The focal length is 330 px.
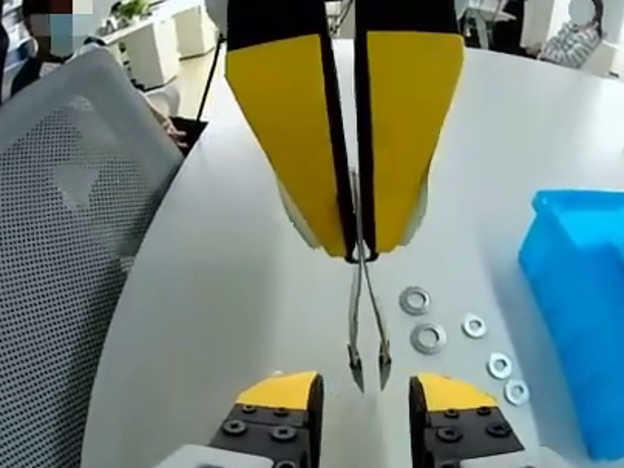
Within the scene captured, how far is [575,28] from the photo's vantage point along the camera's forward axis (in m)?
1.226

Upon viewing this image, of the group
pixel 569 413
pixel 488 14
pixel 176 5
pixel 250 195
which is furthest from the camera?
pixel 176 5

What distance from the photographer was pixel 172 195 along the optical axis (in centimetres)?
27.4

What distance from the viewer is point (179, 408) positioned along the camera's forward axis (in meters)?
0.146

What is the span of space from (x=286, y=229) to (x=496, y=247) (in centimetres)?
14.9

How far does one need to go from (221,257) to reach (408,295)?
0.411 ft

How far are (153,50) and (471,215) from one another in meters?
3.381

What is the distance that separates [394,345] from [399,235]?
0.119 metres

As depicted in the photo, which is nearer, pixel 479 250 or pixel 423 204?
pixel 423 204

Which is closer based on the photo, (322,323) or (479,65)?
(322,323)

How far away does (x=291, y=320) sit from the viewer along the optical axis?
180 millimetres

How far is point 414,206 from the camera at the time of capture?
0.202 ft

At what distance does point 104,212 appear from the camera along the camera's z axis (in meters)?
0.234

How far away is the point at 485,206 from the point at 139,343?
26.7cm

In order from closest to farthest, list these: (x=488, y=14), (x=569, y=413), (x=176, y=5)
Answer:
(x=569, y=413), (x=488, y=14), (x=176, y=5)

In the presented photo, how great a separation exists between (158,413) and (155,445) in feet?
0.062

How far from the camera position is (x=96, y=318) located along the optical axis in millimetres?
204

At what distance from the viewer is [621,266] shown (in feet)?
0.544

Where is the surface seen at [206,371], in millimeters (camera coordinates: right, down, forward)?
(-60, 74, 161)

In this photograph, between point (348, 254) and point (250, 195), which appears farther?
point (250, 195)

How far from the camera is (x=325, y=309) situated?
183 mm

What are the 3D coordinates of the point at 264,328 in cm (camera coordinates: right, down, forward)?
(-2.8, 5.3, 17.8)

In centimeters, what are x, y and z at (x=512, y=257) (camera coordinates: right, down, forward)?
(13.6, 1.7, 19.4)
